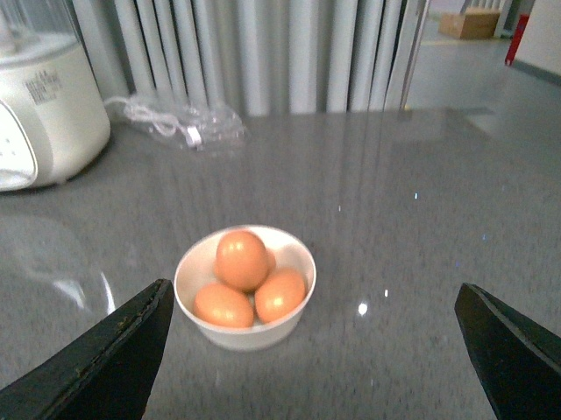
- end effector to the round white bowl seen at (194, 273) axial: 17 centimeters
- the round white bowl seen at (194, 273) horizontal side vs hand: left
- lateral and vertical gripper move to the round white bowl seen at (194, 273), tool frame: 9 centimeters left, 13 centimeters down
